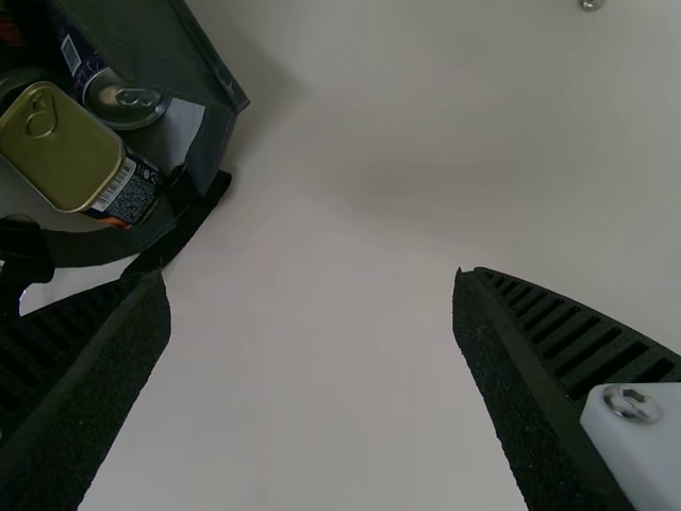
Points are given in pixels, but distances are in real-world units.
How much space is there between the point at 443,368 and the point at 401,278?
0.055 meters

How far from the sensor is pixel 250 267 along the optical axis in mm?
264

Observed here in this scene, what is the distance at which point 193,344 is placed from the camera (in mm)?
262

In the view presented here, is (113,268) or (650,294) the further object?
(113,268)

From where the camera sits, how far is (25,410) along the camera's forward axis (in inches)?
2.57

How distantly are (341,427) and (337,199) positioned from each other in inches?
5.26

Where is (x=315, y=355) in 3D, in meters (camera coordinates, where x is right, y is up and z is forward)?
(-0.015, -0.058, 0.244)

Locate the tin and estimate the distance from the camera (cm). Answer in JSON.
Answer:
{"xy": [63, 147], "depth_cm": 25.4}

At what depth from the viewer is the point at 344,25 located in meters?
0.285

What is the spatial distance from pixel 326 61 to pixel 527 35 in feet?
0.420

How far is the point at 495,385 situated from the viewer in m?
0.088

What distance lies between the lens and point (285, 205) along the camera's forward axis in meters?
0.267

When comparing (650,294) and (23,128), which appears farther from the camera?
(23,128)

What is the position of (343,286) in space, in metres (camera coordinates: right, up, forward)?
(0.001, -0.019, 0.249)

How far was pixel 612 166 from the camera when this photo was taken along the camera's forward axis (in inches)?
9.09

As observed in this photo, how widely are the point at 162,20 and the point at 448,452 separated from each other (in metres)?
0.282

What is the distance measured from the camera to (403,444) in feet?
0.738
